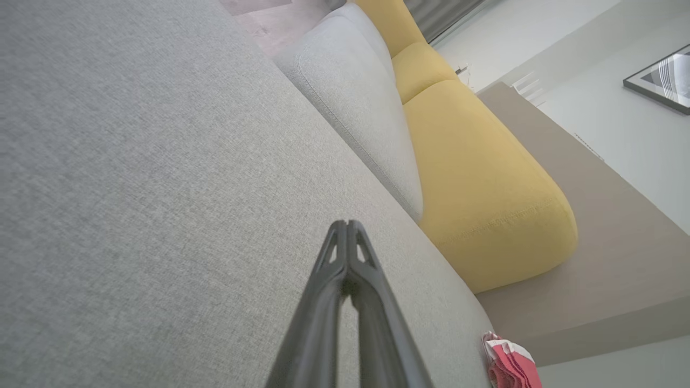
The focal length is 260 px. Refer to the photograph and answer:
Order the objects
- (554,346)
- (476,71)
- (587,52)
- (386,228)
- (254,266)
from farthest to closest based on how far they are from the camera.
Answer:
(476,71), (587,52), (554,346), (386,228), (254,266)

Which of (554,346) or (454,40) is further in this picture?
(454,40)

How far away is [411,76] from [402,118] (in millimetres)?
894

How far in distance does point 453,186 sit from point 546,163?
53.5cm

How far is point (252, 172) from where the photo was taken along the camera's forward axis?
0.699 ft

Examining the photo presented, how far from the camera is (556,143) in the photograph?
1.087 metres

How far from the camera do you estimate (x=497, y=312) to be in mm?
823

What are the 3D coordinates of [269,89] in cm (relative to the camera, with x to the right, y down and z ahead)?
(-8.8, -13.6, 30.4)

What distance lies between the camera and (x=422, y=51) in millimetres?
2047

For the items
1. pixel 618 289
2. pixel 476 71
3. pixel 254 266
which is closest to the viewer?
pixel 254 266

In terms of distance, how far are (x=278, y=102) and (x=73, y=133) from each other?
206mm

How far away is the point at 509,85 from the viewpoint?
168.4 centimetres

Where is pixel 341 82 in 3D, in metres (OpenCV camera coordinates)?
(-0.008, -0.293, 0.625)

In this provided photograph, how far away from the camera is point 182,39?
0.225 meters

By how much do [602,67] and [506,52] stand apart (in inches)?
22.63

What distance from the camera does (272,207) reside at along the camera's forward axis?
0.213m

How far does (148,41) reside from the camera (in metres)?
0.194

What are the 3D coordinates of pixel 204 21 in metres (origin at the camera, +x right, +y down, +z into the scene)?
(-0.149, -0.196, 0.272)

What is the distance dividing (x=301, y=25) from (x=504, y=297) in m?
2.048

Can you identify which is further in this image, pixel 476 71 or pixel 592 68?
pixel 476 71

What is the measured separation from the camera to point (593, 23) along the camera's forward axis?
1436 millimetres

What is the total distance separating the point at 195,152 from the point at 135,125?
3.7 centimetres

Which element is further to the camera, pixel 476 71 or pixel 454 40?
pixel 454 40
